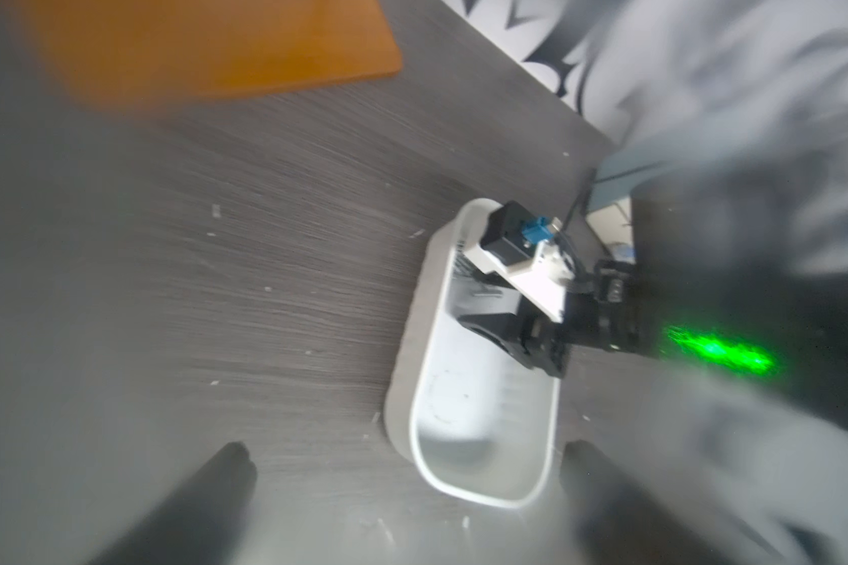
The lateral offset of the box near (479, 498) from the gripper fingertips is 6.6 cm right.
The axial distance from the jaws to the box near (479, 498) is 10.4 cm.
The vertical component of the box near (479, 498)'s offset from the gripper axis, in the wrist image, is 18.0 cm down.
